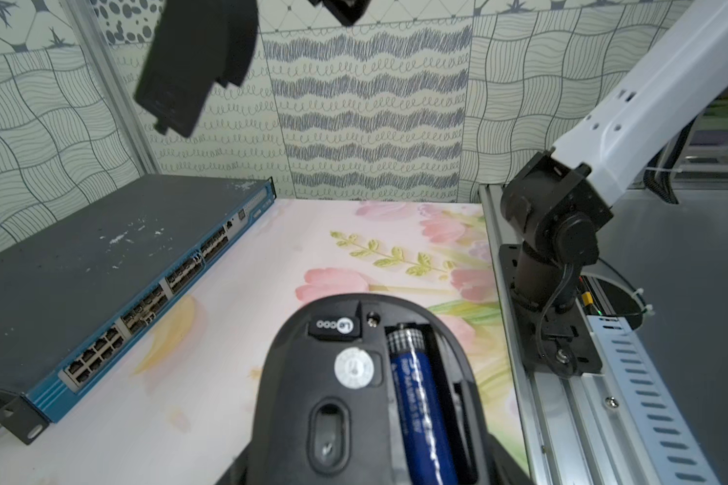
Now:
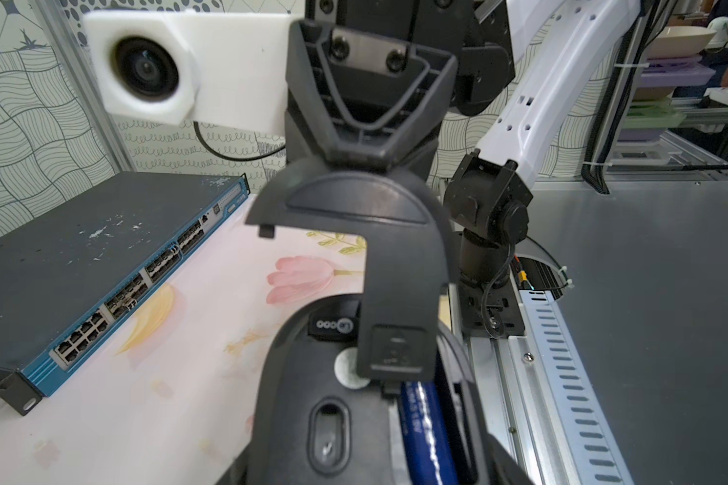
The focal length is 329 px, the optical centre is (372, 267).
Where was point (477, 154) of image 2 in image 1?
[549, 153]
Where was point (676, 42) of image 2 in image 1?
out of view
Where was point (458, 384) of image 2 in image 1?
on the gripper
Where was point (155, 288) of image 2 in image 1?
[175, 300]
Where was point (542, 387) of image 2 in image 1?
[631, 437]
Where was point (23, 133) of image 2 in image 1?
[48, 133]
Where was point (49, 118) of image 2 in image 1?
[75, 118]
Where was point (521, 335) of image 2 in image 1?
[597, 373]
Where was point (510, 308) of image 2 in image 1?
[581, 338]
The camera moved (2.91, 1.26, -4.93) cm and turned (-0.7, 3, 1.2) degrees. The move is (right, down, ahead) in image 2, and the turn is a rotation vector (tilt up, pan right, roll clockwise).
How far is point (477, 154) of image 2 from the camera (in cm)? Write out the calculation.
In image 1: (549, 153)
Lens distortion: small, but non-square pixels can throw off triangulation
Depth ≈ 36.6 cm
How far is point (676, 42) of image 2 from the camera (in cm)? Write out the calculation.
In image 1: out of view, so can't triangulate
Depth ≈ 63.1 cm
